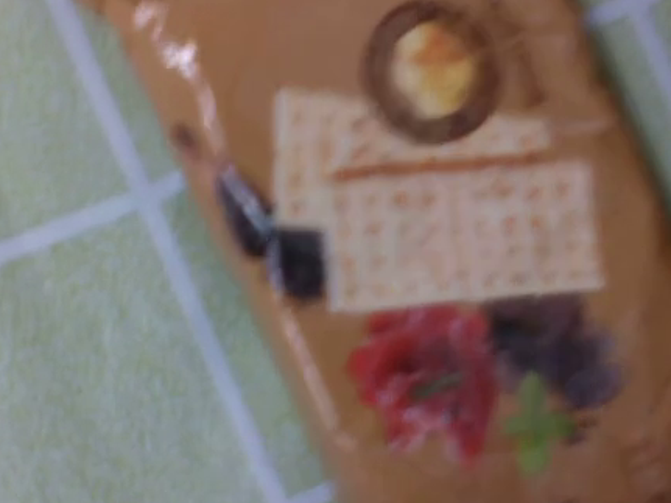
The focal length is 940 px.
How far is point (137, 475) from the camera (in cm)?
12.9
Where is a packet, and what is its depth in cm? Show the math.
Pixel: (430, 201)
Edge pixels: (289, 385), (658, 196)
Size in the image = sqrt((658 - 289)^2 + (385 - 196)^2) = 415 px
True size: about 5.6 cm
Depth = focal length * true size / size in the image = 940 * 5.6 / 415 = 12.7 cm
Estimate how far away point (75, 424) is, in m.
0.128
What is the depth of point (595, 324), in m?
0.121
